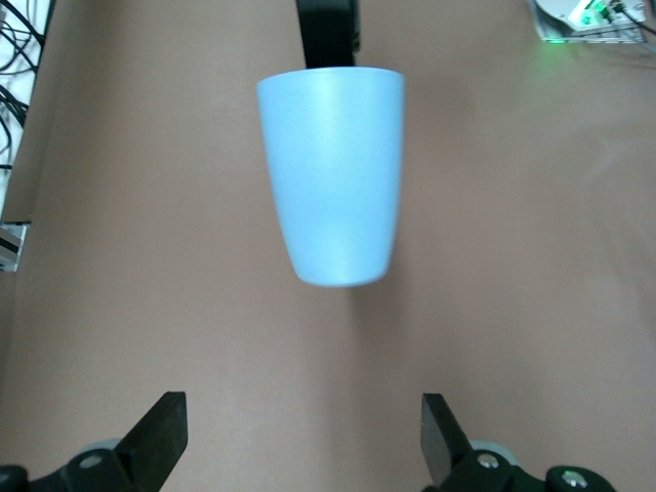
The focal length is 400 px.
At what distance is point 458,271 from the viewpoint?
0.585 metres

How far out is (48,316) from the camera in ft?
1.701

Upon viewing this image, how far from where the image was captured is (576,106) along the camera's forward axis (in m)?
0.721

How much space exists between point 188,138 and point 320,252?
1.502 ft

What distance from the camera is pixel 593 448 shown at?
0.507 metres

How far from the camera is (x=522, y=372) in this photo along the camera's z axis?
536 mm

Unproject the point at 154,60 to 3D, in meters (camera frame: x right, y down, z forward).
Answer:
(-0.309, -0.331, 0.689)

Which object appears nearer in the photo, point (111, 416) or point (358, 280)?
point (358, 280)

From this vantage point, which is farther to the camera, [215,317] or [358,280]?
[215,317]

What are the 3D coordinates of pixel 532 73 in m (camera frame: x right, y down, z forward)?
(0.380, -0.335, 0.744)

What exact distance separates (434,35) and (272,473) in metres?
0.788

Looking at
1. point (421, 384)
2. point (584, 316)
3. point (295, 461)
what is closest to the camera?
point (295, 461)

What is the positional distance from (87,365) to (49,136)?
0.370 meters

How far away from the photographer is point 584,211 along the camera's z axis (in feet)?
2.094

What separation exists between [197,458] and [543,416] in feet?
1.453

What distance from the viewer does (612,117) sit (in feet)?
2.351

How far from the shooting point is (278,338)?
0.530 metres

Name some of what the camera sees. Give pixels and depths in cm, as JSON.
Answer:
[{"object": "cup", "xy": [334, 175], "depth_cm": 25.6}]
